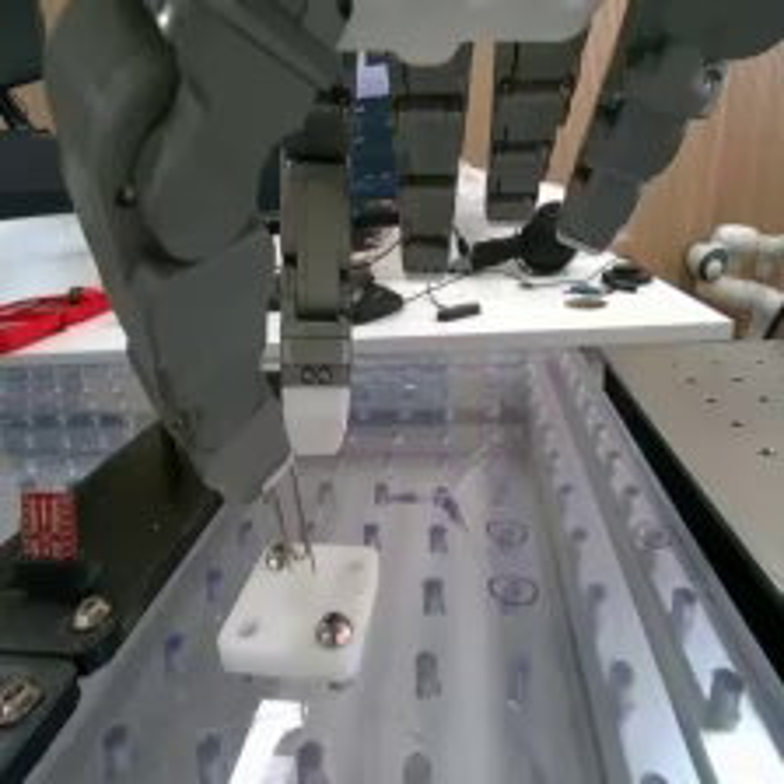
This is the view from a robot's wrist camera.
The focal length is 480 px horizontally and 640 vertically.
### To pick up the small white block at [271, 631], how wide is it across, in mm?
39 millimeters

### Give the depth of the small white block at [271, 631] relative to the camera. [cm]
13.2 centimeters

